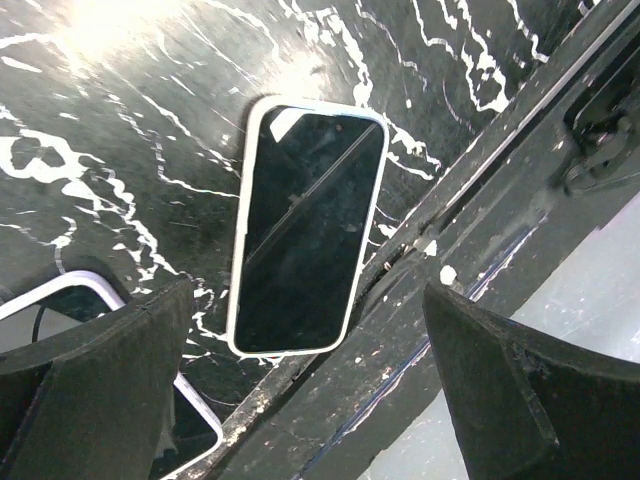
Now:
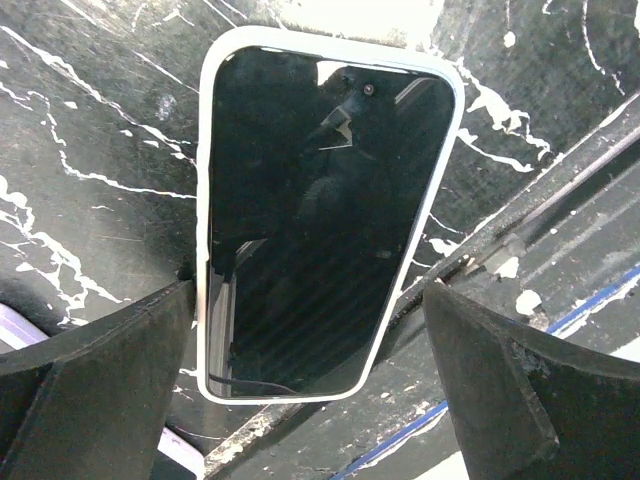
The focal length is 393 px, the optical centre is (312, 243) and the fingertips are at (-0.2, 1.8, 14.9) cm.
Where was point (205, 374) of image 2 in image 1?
[234, 331]
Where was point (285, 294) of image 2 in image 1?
[290, 263]
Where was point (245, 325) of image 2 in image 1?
[264, 287]
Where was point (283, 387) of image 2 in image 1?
[288, 342]
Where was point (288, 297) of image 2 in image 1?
[292, 264]
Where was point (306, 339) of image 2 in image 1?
[304, 298]
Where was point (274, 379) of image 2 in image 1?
[282, 334]
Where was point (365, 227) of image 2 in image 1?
[340, 210]
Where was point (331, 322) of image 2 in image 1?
[319, 287]
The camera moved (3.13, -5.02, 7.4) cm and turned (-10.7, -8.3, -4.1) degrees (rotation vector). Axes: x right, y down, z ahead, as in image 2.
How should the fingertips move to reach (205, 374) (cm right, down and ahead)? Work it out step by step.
Same point in image 1: (234, 331)
Lens distortion: small
With the camera's turn undone = (234, 331) rotated by (10.7, 8.3, 4.1) degrees = (290, 252)
Shift in y = 252 − 374 = -122 px
Pixels from centre = 252 − 243 = 9 px
Depth = (focal length × move down − pixels from centre × move ahead) / shift = (393 × (-5.02) − 9 × 7.4) / (-122) = (-1972.86 − 66.6) / (-122) = -2039.46 / (-122) = 16.7 cm
Right of the camera = (x − centre x) × depth / focal length = (205 − 312) × 16.7 / 393 = -4.5 cm
Down from the camera = (y − centre y) × depth / focal length = (374 − 243) × 16.7 / 393 = 5.6 cm
Offset = (right, down, depth) − fingertips = (-4.5, 5.6, 16.7) − (-0.2, 1.8, 14.9) = (-4.3, 3.8, 1.8) cm
Would the fingertips close on that exact spot? no
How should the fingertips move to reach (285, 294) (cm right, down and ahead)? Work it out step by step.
Same point in image 1: (290, 263)
Lens distortion: small
With the camera's turn undone = (290, 263) rotated by (10.7, 8.3, 4.1) degrees = (348, 190)
Shift in y = 190 − 294 = -104 px
Pixels from centre = 190 − 243 = -53 px
Depth = (focal length × move down − pixels from centre × move ahead) / shift = (393 × (-5.02) − (-53) × 7.4) / (-104) = (-1972.86 − (-392.2)) / (-104) = -1580.66 / (-104) = 15.2 cm
Right of the camera = (x − centre x) × depth / focal length = (285 − 312) × 15.2 / 393 = -1.0 cm
Down from the camera = (y − centre y) × depth / focal length = (294 − 243) × 15.2 / 393 = 2.0 cm
Offset = (right, down, depth) − fingertips = (-1.0, 2.0, 15.2) − (-0.2, 1.8, 14.9) = (-0.8, 0.2, 0.3) cm
Would the fingertips close on that exact spot? yes
